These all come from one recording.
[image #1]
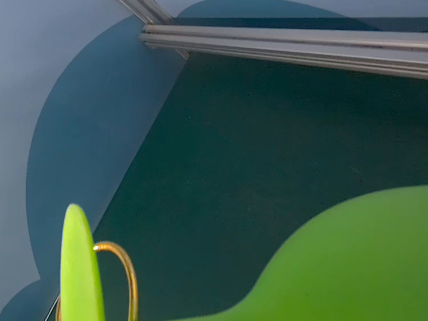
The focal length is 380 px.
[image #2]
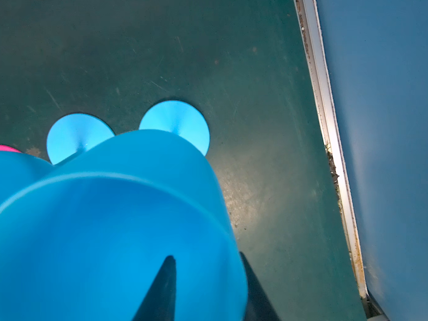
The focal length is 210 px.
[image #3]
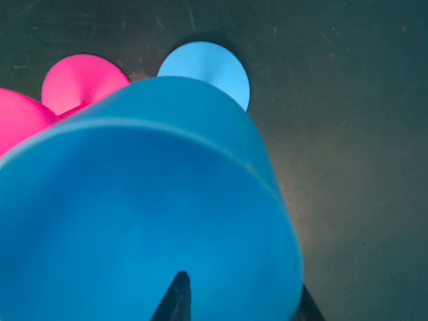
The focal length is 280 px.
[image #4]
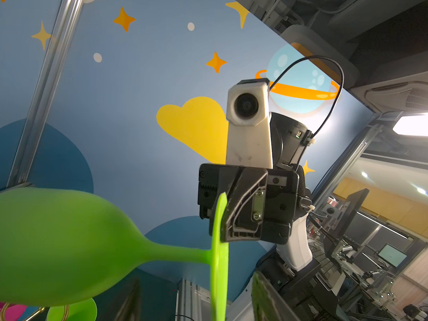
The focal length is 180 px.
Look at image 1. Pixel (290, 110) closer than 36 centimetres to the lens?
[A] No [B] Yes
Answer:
A
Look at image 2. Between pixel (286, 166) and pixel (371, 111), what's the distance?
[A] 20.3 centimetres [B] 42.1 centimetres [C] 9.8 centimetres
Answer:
C
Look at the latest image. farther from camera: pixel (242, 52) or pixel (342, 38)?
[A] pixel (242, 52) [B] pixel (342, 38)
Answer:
B
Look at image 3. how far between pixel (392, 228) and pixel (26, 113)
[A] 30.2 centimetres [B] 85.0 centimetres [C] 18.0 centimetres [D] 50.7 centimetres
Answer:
A
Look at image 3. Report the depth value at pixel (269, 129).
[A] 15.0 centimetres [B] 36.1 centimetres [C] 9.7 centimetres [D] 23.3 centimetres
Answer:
D
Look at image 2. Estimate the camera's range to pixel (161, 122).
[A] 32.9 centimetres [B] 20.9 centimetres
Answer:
B
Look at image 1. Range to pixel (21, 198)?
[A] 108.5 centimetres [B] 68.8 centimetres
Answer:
B
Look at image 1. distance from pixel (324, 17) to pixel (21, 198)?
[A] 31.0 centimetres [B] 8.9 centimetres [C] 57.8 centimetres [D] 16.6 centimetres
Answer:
C
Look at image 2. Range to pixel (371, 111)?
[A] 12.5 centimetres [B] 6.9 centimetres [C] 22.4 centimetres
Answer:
C
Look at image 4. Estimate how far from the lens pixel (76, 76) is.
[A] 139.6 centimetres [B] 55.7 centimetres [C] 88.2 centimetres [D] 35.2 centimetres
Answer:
B
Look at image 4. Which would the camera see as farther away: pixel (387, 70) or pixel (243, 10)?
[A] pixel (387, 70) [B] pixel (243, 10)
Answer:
A
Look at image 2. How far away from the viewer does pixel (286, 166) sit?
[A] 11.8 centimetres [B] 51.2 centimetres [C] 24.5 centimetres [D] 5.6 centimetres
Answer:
C
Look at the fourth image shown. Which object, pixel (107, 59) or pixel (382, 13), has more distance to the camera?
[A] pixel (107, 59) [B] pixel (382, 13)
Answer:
B
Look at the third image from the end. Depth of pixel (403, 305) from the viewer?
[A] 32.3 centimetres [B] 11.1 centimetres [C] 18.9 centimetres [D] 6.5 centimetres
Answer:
A
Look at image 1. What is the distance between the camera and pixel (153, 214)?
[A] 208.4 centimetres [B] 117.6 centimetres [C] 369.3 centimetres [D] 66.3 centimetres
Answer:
D
